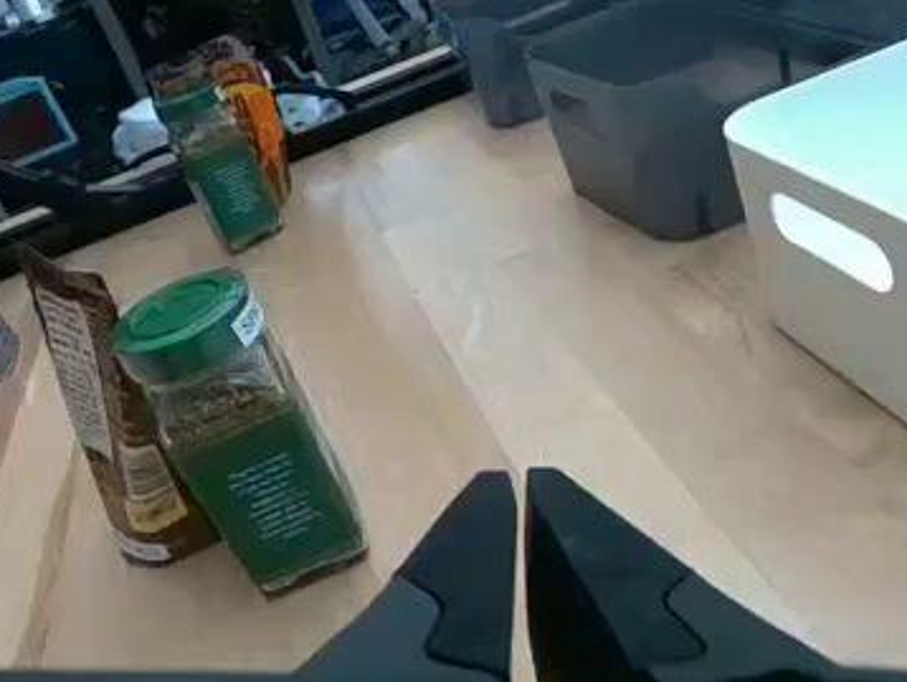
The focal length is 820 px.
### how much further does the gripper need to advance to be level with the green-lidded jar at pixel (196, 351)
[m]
0.125 meters

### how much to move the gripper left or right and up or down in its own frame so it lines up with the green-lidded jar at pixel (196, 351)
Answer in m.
left 0.079 meters, then down 0.025 meters

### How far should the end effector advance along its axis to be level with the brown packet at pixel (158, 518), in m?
0.172 meters

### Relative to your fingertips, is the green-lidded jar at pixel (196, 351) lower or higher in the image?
higher

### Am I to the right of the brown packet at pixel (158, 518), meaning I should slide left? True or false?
true

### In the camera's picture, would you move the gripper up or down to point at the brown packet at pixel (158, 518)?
down

